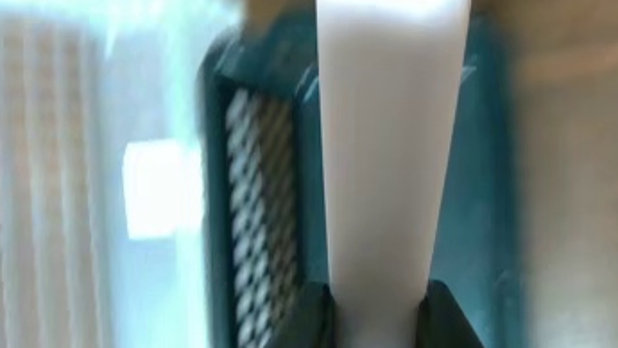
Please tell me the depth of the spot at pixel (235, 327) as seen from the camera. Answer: It's 26.2 cm away.
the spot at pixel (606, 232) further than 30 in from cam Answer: No
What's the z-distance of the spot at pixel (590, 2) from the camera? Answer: That's 26.9 cm.
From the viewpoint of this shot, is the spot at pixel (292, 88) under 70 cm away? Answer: Yes
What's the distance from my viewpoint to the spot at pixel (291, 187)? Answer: Depth: 30.9 cm.
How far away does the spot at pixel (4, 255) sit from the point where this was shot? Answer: 31.2 cm, roughly.
